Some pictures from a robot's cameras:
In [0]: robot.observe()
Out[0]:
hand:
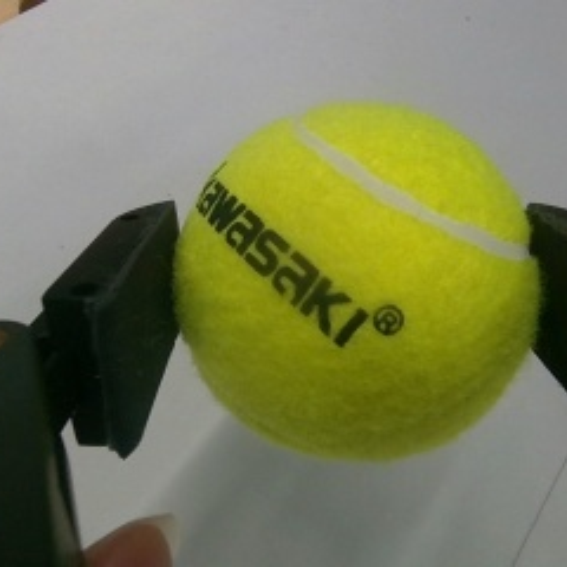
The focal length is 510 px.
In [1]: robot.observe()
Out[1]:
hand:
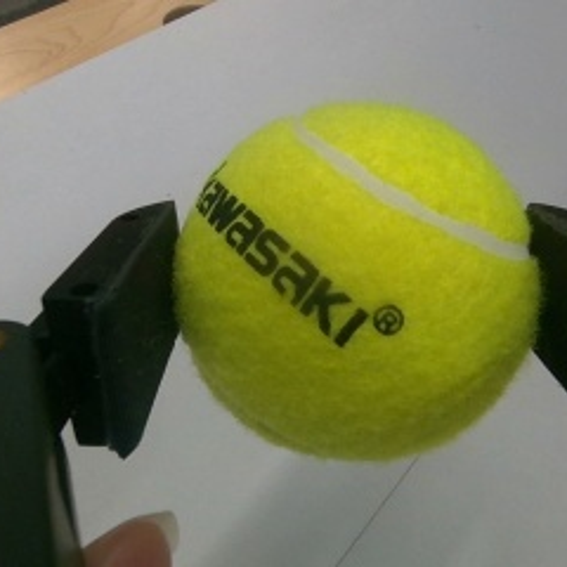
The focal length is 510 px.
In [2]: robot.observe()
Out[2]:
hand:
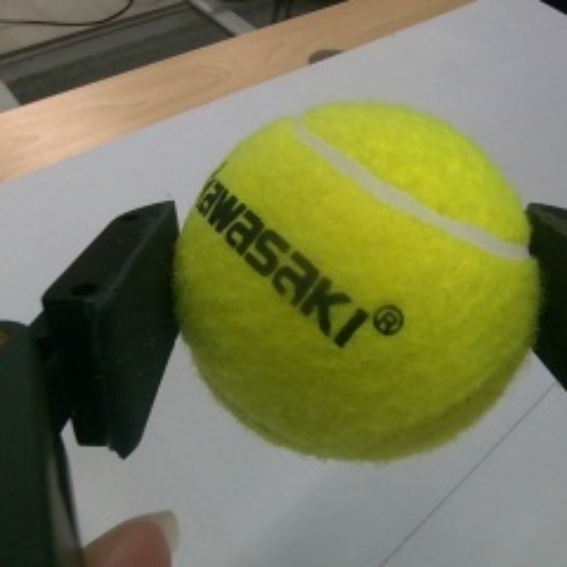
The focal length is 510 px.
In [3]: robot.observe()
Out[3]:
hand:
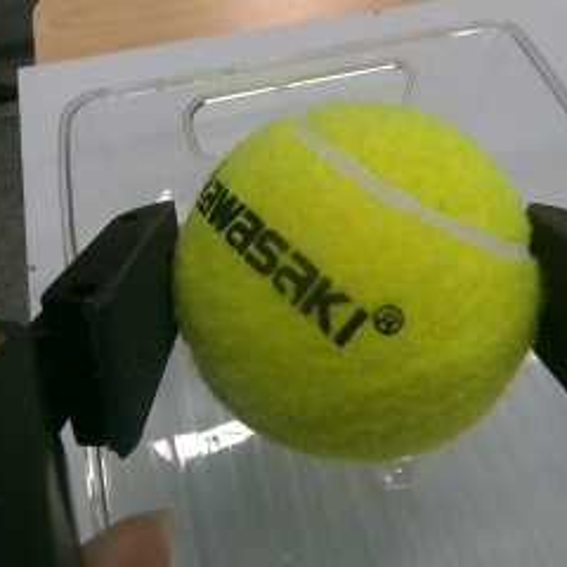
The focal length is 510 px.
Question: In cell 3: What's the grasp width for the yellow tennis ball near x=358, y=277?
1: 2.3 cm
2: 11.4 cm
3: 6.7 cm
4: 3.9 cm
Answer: 3

